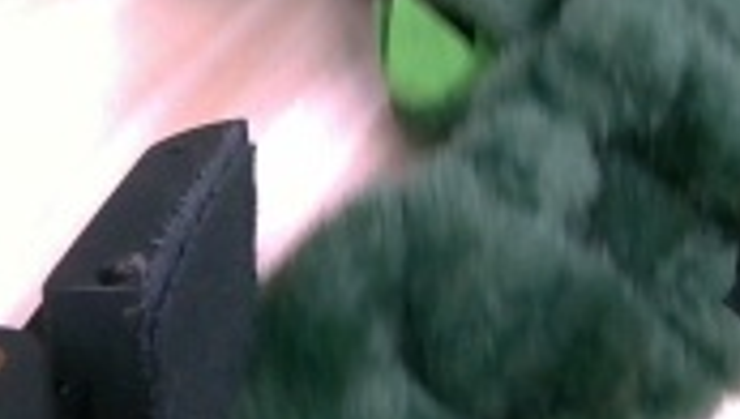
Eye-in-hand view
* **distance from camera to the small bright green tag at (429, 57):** 6 in
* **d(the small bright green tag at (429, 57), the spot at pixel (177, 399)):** 4 in
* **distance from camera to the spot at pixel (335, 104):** 6 in
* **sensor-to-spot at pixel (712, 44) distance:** 5 in
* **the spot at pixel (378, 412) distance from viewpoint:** 5 in
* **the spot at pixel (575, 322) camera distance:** 4 in
